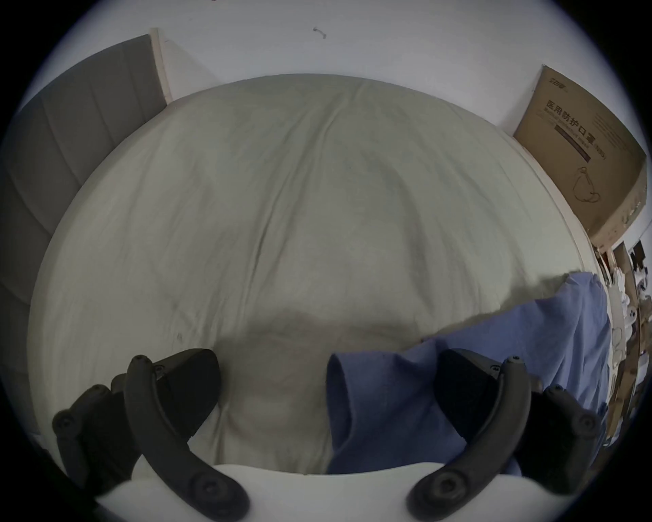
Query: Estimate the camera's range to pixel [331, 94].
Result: 27 centimeters
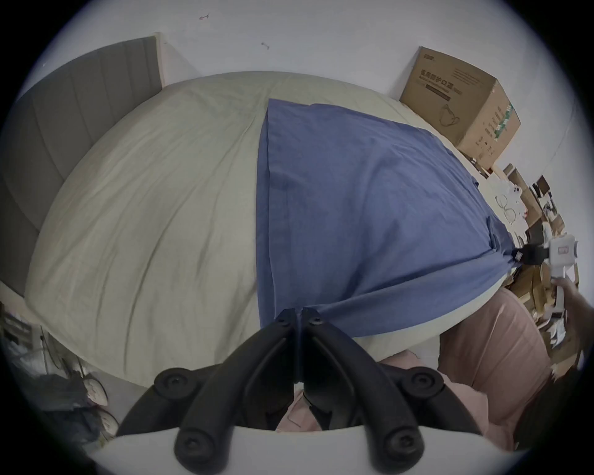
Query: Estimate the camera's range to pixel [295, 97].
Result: 34 centimeters
